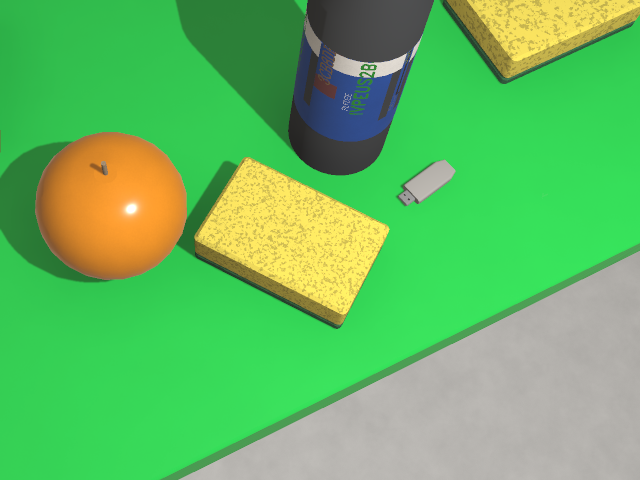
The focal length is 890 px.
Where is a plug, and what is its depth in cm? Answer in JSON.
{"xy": [427, 182], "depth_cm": 53.7}
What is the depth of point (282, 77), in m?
0.563
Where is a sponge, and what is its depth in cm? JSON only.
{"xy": [290, 241], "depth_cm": 48.7}
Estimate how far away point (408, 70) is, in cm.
46.5
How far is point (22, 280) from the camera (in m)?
0.489
